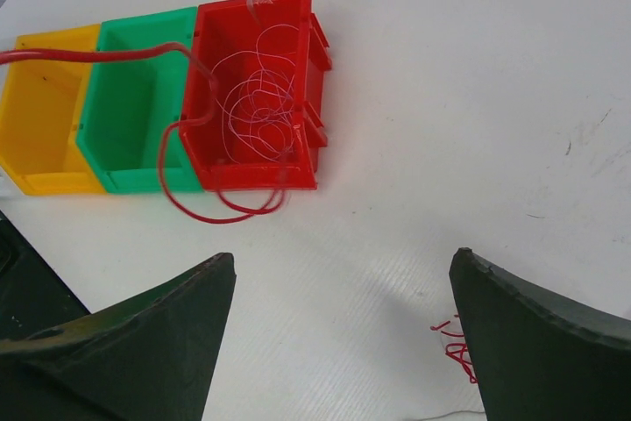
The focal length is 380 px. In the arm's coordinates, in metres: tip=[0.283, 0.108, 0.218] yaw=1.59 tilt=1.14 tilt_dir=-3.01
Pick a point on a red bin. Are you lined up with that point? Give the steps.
Red bin: pixel (272, 28)
Going straight down, the gripper lands at: (402, 287)
Gap right in the picture ≈ -0.114 m
Gap up in the picture ≈ 0.257 m
Picture right, in the arm's axes = (cos(yaw), sin(yaw)) = (cos(1.59), sin(1.59)) = (-0.019, 1.000)
Picture up, in the arm's axes = (-sin(yaw), cos(yaw)) = (-1.000, -0.019)
Move = gap right · picture right + gap up · picture up = -0.114 · (-0.019, 1.000) + 0.257 · (-1.000, -0.019) = (-0.255, -0.119) m
New position = tip + move = (0.283, 0.108) + (-0.255, -0.119) = (0.028, -0.011) m
Distance to move = √((-0.255)² + (-0.119)²) = 0.281 m
Lined up (within 0.02 m)? 0.281 ≥ 0.02, so no
